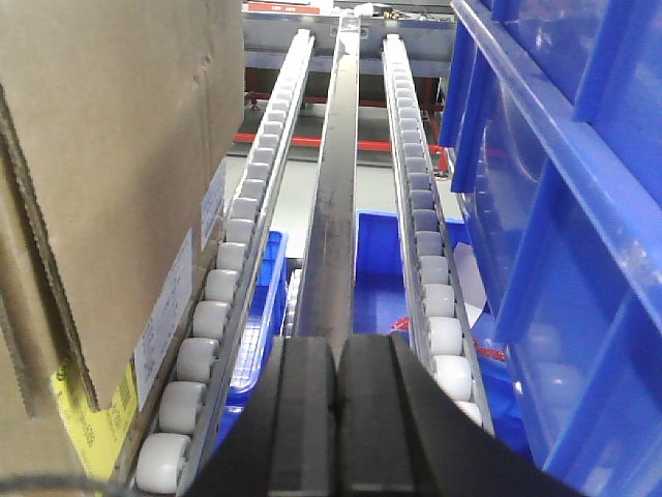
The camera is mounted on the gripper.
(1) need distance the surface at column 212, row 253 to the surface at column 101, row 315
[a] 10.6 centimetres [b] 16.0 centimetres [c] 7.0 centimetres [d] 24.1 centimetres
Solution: [d] 24.1 centimetres
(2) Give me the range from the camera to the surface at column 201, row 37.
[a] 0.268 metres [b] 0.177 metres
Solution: [a] 0.268 metres
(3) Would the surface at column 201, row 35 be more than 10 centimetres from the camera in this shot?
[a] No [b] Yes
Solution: [b] Yes
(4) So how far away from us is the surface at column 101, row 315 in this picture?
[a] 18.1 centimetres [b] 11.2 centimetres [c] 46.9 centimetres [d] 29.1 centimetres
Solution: [a] 18.1 centimetres
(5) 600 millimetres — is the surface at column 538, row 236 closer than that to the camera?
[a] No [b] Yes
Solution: [b] Yes
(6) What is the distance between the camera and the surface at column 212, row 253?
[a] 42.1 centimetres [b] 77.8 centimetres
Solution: [a] 42.1 centimetres
